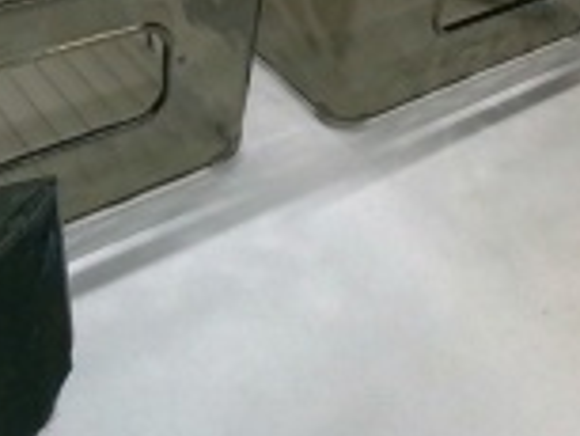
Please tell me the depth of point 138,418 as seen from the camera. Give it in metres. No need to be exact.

That's 0.20m.

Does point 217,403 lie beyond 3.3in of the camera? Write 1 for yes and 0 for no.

1

